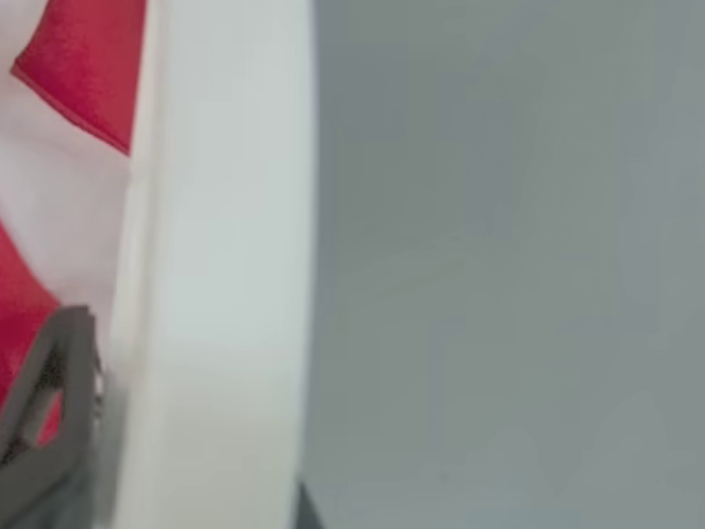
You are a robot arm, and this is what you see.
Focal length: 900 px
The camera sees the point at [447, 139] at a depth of 9.3 inches.
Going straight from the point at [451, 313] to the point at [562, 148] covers 1.9 inches.
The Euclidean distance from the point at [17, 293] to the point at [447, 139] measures 4.9 inches.
